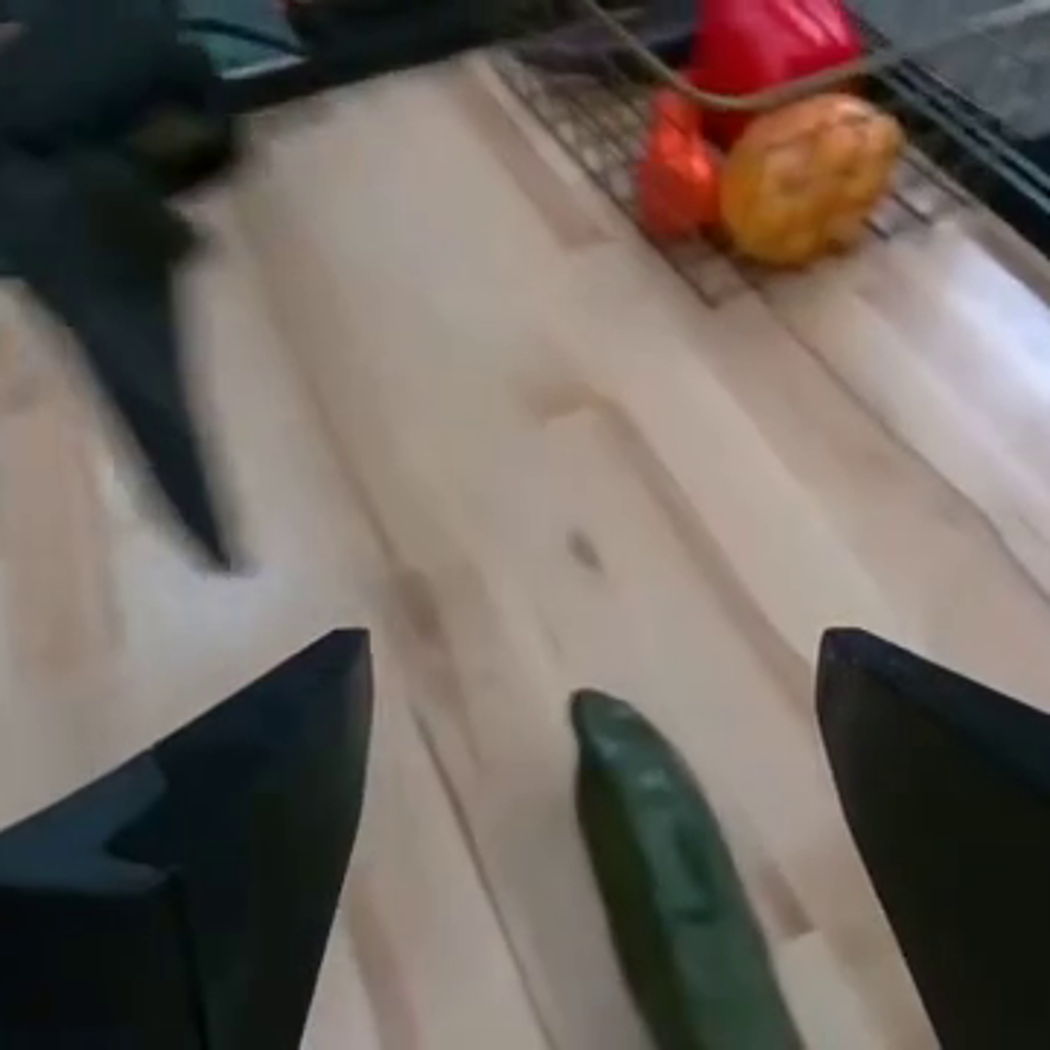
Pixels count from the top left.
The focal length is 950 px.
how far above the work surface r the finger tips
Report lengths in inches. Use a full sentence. The tool tip's height over the work surface is 8.2 inches.
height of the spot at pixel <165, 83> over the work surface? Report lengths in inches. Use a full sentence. Measured up from the work surface, the spot at pixel <165, 83> is at 8.5 inches.
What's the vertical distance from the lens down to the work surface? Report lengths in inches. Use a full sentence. The camera is 12.2 inches above the work surface.
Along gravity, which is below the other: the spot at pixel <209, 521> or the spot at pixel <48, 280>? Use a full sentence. Of the spot at pixel <209, 521> and the spot at pixel <48, 280>, the spot at pixel <209, 521> is lower.
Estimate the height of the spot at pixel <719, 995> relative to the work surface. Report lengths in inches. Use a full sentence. Measured up from the work surface, the spot at pixel <719, 995> is at 1.4 inches.
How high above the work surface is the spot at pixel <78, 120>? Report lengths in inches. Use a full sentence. Relative to the work surface, the height of the spot at pixel <78, 120> is 8.5 inches.
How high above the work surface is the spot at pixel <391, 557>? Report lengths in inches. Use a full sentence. The spot at pixel <391, 557> is 0.0 inches above the work surface.
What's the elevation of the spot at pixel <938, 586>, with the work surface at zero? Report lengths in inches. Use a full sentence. Measured up from the work surface, the spot at pixel <938, 586> is at 0.0 inches.
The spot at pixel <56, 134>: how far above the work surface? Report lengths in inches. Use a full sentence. Relative to the work surface, the height of the spot at pixel <56, 134> is 8.5 inches.
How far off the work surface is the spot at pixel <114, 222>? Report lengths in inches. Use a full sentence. Measured up from the work surface, the spot at pixel <114, 222> is at 7.9 inches.
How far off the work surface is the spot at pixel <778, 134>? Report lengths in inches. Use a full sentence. The spot at pixel <778, 134> is 2.2 inches above the work surface.
